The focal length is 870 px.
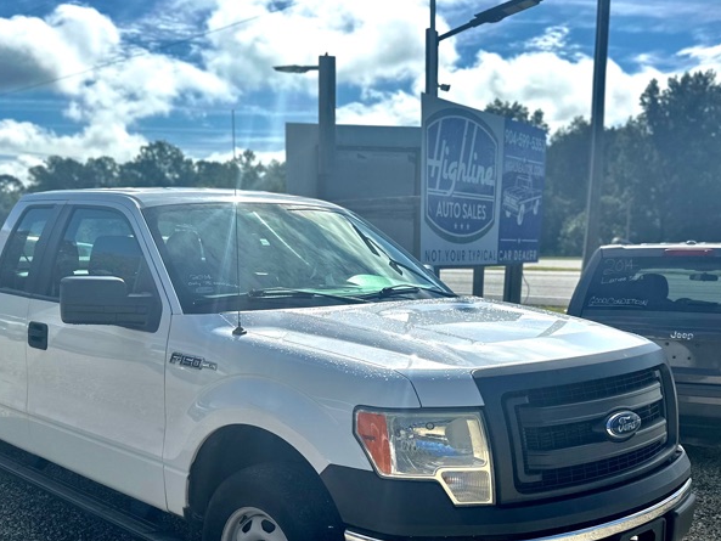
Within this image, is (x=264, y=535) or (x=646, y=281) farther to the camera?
(x=646, y=281)

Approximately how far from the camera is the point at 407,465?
2.96m

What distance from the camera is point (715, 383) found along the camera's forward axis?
6054mm

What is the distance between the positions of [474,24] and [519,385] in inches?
475

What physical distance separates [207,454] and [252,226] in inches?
52.3

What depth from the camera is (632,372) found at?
3.55m

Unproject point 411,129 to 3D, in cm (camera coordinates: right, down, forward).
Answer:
(90, -255, 1638)

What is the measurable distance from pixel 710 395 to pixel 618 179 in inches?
3118

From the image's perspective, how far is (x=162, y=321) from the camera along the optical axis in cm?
384

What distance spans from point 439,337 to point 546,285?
25697mm

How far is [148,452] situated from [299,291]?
3.40ft

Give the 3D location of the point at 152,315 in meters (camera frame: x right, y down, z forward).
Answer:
(-0.94, 0.20, 3.86)

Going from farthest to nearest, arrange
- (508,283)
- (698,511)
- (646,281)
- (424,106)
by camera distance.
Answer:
(508,283) > (424,106) > (646,281) > (698,511)

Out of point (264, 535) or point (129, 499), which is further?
point (129, 499)

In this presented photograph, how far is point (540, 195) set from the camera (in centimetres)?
1270

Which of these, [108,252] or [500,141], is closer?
[108,252]

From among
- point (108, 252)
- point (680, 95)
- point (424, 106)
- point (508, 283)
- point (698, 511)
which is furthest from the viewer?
point (680, 95)

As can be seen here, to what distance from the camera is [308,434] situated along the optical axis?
10.3 feet

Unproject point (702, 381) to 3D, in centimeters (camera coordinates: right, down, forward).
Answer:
(229, 76, 609)

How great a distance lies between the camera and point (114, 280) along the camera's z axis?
363cm

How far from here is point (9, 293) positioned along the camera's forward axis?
4.93 m

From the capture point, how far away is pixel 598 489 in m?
3.26

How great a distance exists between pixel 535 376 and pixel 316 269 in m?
1.54
